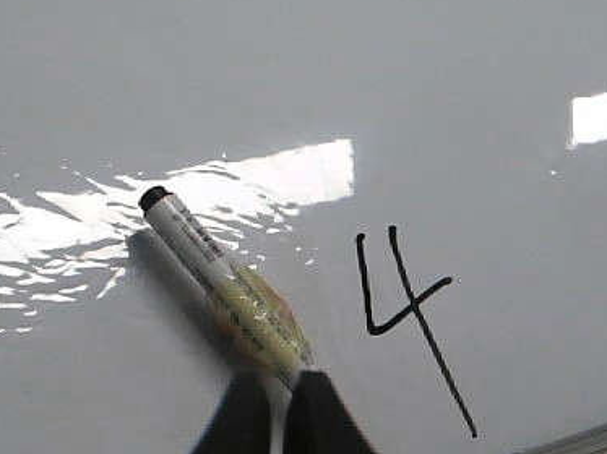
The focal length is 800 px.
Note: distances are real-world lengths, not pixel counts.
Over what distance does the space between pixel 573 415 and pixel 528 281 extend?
0.07 m

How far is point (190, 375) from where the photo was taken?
32.1 centimetres

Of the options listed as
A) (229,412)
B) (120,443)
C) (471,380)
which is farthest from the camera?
(471,380)

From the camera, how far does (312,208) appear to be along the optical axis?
1.225 feet

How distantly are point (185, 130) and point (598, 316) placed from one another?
22.1cm

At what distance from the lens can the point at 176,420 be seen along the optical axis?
31.1cm

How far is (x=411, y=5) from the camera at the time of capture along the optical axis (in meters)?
0.45

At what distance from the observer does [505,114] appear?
0.44 m

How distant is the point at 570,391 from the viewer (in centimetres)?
37.6

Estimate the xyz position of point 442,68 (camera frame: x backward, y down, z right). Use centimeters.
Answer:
(-43.8, -8.7, 7.6)

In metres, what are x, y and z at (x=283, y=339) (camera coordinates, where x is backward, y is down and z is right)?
(-0.311, 0.044, -0.008)

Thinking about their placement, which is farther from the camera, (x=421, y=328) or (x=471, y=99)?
(x=471, y=99)

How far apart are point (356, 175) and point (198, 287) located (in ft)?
0.33

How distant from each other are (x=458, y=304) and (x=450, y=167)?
7.5 centimetres

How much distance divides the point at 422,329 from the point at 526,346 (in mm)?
53

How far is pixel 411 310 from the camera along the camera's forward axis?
0.37 m

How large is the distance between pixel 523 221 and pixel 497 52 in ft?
0.35

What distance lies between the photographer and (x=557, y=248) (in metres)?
0.41

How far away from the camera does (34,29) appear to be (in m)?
0.36

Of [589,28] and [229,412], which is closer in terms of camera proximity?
[229,412]

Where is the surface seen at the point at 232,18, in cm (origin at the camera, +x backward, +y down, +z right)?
(-40.3, -10.6, -3.6)

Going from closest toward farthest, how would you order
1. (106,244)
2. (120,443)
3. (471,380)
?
(120,443) < (106,244) < (471,380)
